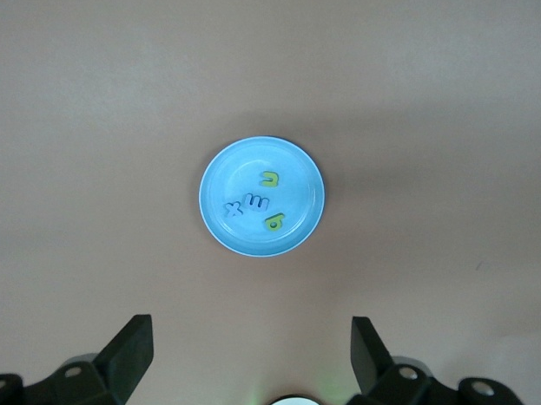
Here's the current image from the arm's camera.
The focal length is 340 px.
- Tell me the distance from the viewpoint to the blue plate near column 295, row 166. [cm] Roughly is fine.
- 55cm
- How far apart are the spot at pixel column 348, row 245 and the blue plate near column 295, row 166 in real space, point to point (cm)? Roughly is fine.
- 18cm
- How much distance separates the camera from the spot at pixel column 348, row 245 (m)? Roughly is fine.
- 0.60m
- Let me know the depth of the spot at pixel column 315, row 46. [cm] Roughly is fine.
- 50cm
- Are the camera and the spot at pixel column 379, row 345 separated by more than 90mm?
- yep
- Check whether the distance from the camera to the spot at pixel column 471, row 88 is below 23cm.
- nope
